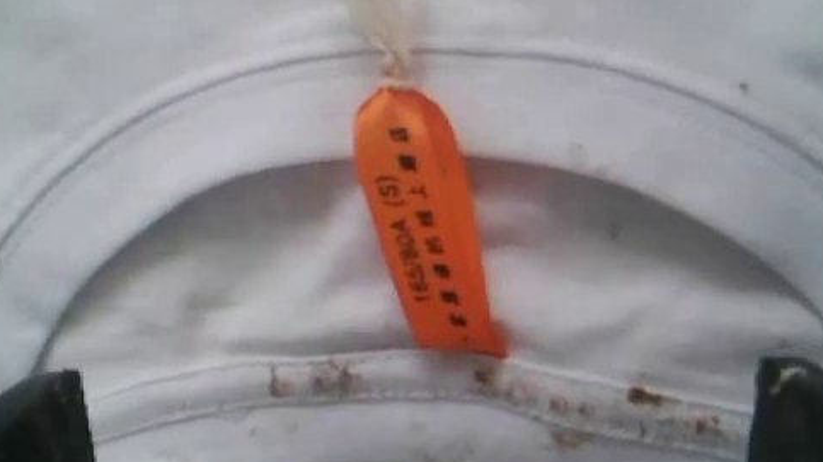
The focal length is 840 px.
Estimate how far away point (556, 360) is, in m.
0.151
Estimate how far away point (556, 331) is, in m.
0.150
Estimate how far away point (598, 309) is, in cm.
14.8
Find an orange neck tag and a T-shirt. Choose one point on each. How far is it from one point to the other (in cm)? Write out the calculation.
Orange neck tag: at (409, 164), depth ≈ 13.7 cm
T-shirt: at (690, 34), depth ≈ 13.5 cm
Gap across the image ≈ 4.9 cm
Depth gap = 13.7 - 13.5 = 0.2 cm
Straight-line distance = sqrt(gap across the image^2 + depth gap^2) = sqrt(4.9^2 + 0.2^2) = 4.9 cm
